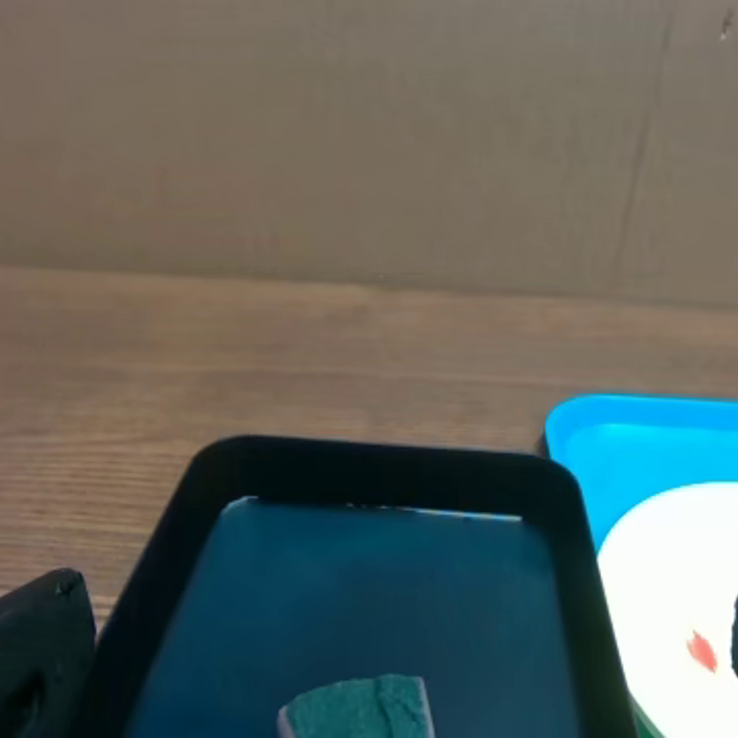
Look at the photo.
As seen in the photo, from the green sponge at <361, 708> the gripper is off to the right.
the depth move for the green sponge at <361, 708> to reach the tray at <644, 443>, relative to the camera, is farther
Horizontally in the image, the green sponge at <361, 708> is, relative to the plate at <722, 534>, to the left.
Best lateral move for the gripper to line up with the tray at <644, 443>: right.
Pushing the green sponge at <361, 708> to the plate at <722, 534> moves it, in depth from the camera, farther
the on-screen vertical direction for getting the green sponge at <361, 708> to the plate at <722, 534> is up
